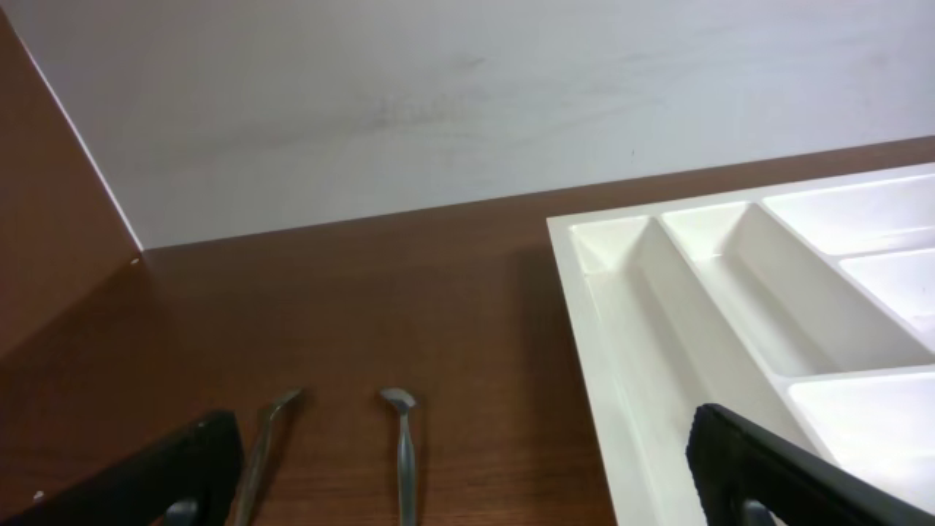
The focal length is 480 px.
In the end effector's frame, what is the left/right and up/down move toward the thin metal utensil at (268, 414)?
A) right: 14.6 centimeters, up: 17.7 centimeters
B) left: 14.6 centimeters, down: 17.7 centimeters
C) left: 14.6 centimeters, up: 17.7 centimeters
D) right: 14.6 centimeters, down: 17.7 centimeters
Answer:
B
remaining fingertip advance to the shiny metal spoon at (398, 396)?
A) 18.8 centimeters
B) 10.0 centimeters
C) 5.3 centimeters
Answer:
A
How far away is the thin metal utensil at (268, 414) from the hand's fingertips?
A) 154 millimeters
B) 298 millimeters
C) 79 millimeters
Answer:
B
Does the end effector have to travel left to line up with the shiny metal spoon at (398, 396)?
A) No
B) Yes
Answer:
B
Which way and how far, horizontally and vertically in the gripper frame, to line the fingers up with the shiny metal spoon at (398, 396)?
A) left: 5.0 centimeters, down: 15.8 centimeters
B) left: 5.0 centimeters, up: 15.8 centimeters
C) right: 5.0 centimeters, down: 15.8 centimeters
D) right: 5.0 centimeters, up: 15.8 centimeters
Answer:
A
